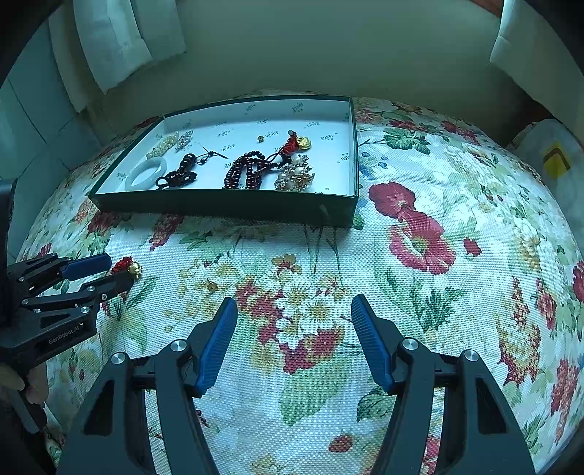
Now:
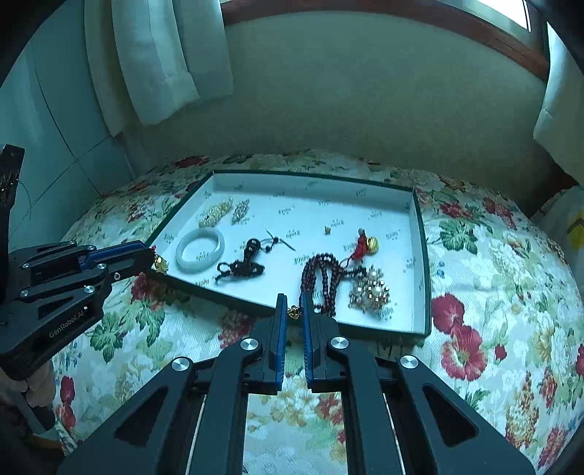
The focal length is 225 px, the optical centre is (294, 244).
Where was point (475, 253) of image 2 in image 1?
[426, 153]
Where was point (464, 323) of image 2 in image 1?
[416, 210]
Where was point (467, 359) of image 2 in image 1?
[426, 248]
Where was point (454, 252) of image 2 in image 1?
[401, 150]
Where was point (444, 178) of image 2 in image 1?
[397, 103]
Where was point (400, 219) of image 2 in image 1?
[339, 125]
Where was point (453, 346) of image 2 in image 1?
[403, 231]
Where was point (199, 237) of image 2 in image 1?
[147, 168]
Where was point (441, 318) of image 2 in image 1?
[385, 203]
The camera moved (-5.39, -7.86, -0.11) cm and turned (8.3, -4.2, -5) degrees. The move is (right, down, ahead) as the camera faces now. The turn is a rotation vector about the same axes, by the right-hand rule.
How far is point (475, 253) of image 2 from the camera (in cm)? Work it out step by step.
Match in image 1: (426, 153)
Lens distortion: too large to triangulate
Depth by eye ≈ 23.4 cm
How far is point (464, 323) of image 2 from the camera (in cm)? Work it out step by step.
Match in image 1: (416, 210)
Lens distortion: too large to triangulate
Depth by eye ≈ 17.5 cm
